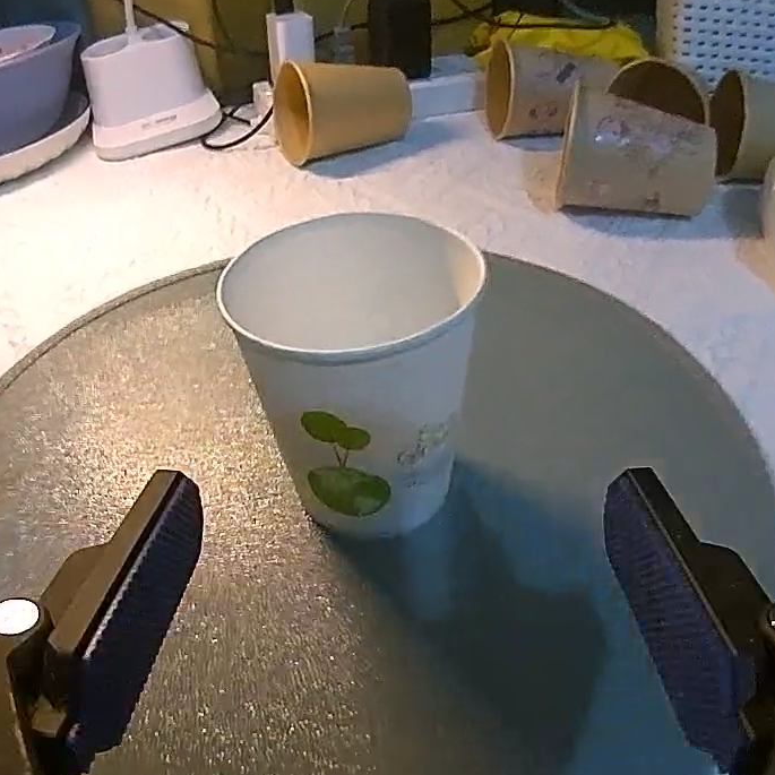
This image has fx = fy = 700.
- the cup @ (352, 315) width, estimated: 2 inches
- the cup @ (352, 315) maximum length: 4 inches
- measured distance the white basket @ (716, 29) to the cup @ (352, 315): 15 inches
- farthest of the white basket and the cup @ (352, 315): the white basket
